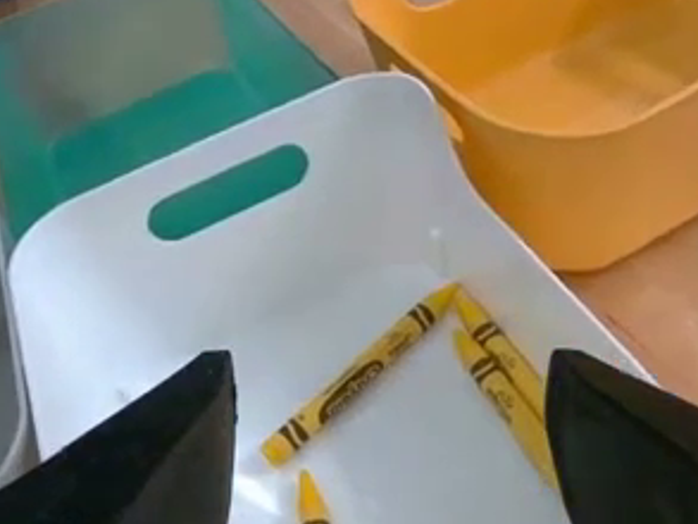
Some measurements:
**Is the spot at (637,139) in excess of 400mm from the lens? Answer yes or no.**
No.

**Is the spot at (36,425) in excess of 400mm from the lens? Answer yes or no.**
No.

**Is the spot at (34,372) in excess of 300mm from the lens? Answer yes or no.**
No.

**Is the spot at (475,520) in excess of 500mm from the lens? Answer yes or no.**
No.

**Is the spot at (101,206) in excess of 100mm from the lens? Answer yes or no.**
Yes.

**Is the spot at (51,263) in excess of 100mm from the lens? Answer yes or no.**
Yes.

